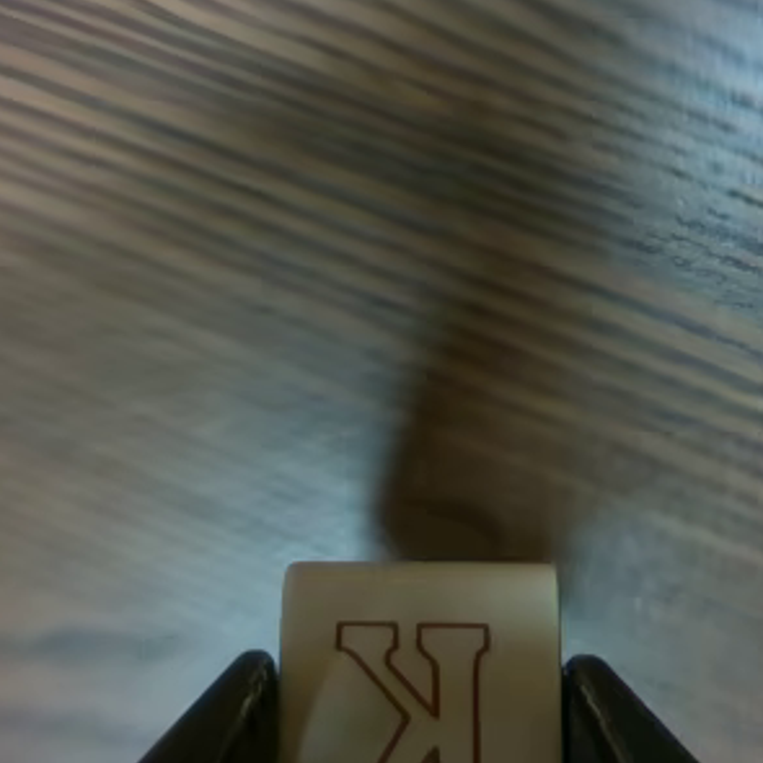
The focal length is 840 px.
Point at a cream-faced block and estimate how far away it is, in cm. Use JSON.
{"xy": [422, 753], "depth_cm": 8.5}
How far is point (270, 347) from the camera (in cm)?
12.2
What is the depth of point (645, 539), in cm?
12.2
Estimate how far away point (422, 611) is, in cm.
9.1
